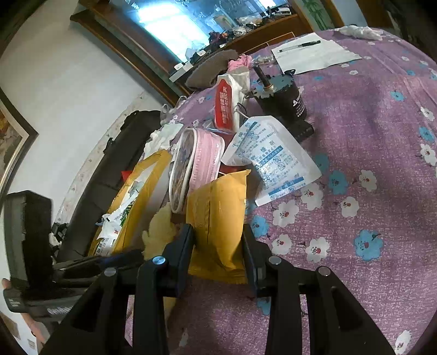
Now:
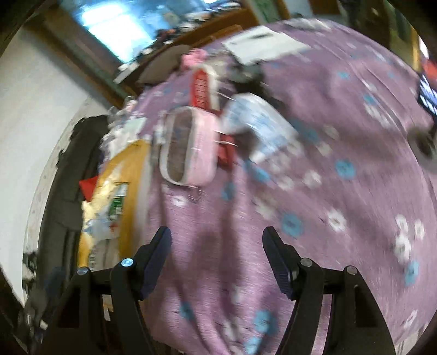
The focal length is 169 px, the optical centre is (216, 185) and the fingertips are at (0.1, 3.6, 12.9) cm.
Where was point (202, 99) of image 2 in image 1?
[226, 115]
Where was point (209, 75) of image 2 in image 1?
[232, 89]
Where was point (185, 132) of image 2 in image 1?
[188, 156]
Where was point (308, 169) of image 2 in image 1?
[318, 232]
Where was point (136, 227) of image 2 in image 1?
[137, 236]
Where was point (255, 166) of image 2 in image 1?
[255, 210]
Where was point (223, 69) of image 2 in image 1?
[250, 82]
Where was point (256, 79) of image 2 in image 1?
[283, 95]
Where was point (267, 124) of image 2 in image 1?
[276, 158]
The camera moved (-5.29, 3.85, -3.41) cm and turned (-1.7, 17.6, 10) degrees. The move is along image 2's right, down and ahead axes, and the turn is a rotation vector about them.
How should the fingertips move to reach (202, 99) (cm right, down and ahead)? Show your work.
Match in image 1: (226, 115)
Lens distortion: small
Without the rotation = (226, 115) rotated by (1.7, -17.6, -10) degrees = (160, 110)
Shift in x = 160 - 202 = -42 px
Pixels from centre = 160 - 216 = -56 px
Depth = (focal length × move right - pixels from centre × move ahead) / shift = (169 × (-5.29) - (-56) × (-3.41)) / (-42) = (-894.01 - 190.96) / (-42) = -1084.97 / (-42) = 25.8 cm
Right of the camera ≈ -2.4 cm
Down from the camera ≈ -14.5 cm
From the fingertips = (right, down, depth) - fingertips = (-2.4, -14.5, 25.8) - (0.1, 3.6, 12.9) = (-2.5, -18.1, 12.9) cm
Between the fingers? no
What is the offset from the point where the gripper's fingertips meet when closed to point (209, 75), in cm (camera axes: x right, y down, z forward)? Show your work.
Match in image 1: (232, 89)
Lens distortion: noticeable, but triangulation still works here
Without the rotation = (232, 89) rotated by (1.7, -17.6, -10) degrees = (161, 82)
Shift in x = 161 - 209 = -48 px
Pixels from centre = 161 - 216 = -55 px
Depth = (focal length × move right - pixels from centre × move ahead) / shift = (169 × (-5.29) - (-55) × (-3.41)) / (-48) = (-894.01 - 187.55) / (-48) = -1081.56 / (-48) = 22.5 cm
Right of the camera ≈ -1.1 cm
Down from the camera ≈ -17.2 cm
From the fingertips = (right, down, depth) - fingertips = (-1.1, -17.2, 22.5) - (0.1, 3.6, 12.9) = (-1.2, -20.8, 9.6) cm
Between the fingers? no
